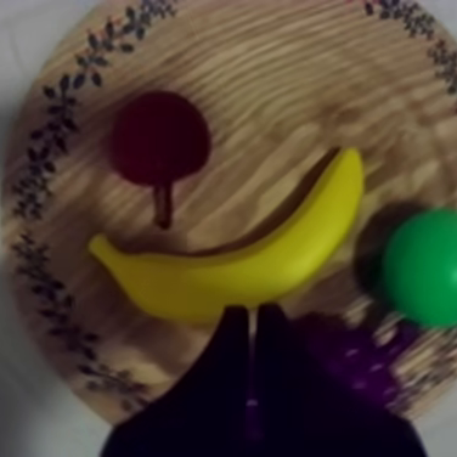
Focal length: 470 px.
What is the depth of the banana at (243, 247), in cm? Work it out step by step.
Real size ≈ 13.6 cm
Edge pixels: (123, 290), (358, 208)
Apparent size = √((358 − 123)² + (290 − 208)²) = 249 px
Depth = focal length × real size / apparent size = 470 × 13.6 / 249 = 25.7 cm
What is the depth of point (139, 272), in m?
0.248
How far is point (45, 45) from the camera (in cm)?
24.9
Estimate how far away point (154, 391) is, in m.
0.273
